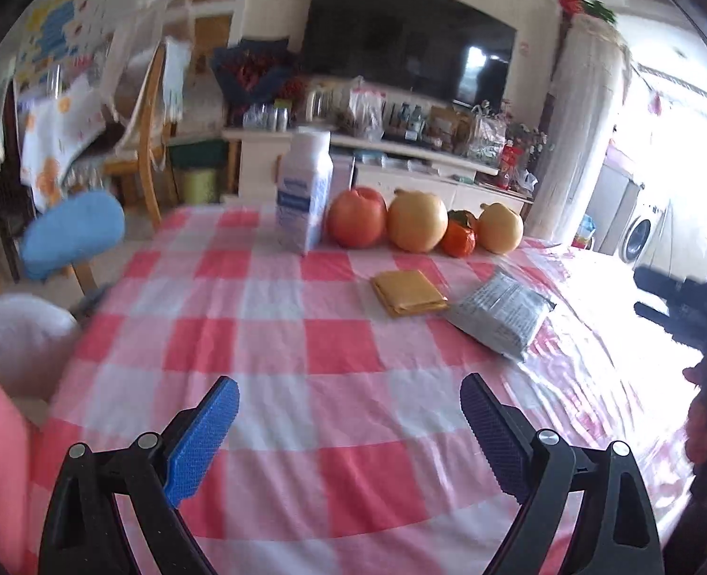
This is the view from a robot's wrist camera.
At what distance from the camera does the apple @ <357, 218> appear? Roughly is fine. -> 0.32 metres.
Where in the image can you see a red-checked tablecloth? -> <303, 345>
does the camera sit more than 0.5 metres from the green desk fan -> I don't see any green desk fan in this image.
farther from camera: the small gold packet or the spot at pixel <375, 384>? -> The small gold packet.
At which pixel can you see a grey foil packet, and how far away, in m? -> <504, 309>, 0.26 metres
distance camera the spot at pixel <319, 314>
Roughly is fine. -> 0.25 metres.
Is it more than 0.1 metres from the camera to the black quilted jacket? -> I can't find the black quilted jacket in this picture.
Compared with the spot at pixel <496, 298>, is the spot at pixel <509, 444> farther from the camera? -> No.
